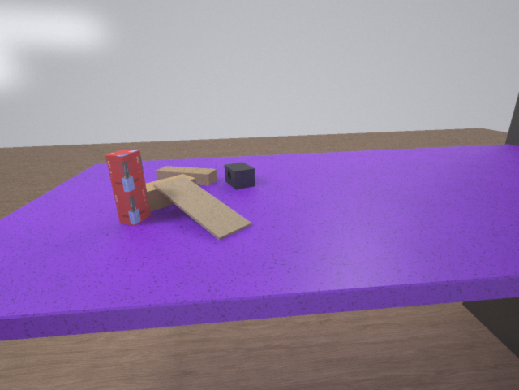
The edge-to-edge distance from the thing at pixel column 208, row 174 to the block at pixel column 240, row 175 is 2.2 centimetres.
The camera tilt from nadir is 69°.
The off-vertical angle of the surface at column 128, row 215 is 0°.
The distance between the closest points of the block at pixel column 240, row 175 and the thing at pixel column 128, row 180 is 17.8 centimetres.
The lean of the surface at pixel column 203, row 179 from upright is 0°.
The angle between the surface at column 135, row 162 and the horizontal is 90°.
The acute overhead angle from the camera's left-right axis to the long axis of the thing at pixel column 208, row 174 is 17°.
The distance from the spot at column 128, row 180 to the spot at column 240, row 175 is 22.4 centimetres.
